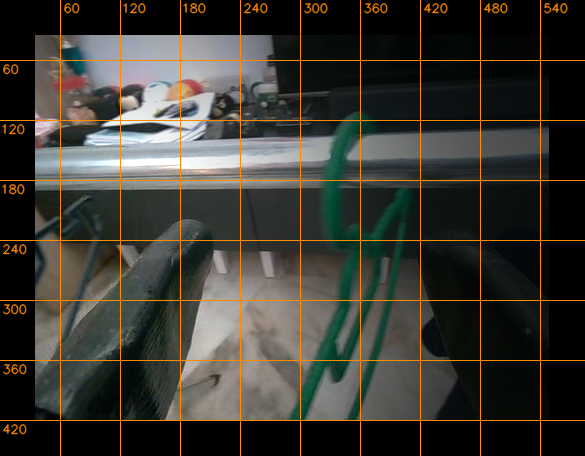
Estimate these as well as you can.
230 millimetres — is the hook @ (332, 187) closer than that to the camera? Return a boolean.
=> true
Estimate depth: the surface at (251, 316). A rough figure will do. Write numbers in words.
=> one thousand sixty-three millimetres
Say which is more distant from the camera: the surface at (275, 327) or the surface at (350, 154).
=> the surface at (275, 327)
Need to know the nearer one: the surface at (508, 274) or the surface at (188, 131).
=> the surface at (508, 274)
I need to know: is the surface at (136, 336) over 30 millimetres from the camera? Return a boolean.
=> true
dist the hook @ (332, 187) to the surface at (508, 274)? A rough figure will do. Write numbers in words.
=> fifty-eight millimetres
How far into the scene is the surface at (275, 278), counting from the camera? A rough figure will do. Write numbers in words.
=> one thousand one hundred eighty-six millimetres
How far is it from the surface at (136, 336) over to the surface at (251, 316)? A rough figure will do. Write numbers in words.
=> one thousand forty-six millimetres
